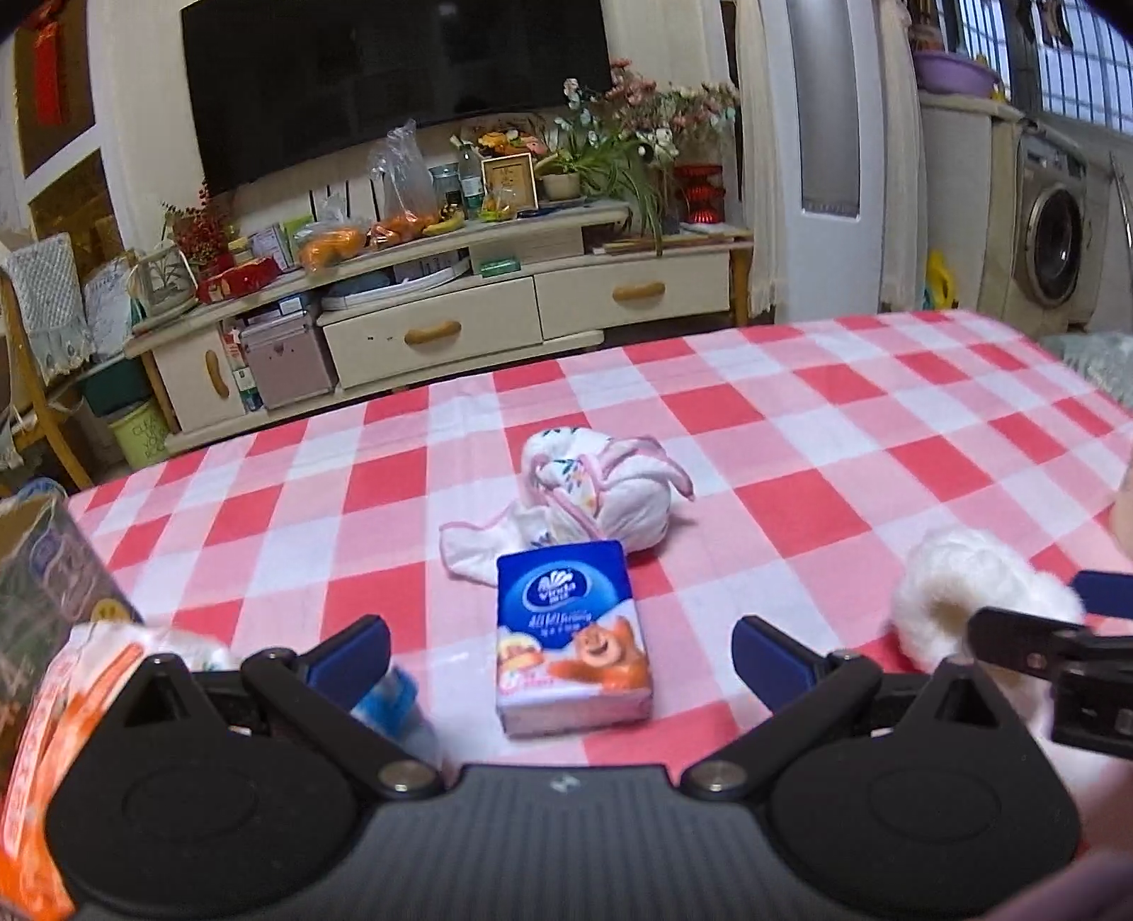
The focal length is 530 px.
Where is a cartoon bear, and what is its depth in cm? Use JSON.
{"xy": [614, 659], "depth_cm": 15.5}
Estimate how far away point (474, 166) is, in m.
1.12
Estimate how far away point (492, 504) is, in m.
0.27
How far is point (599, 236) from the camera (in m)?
1.18
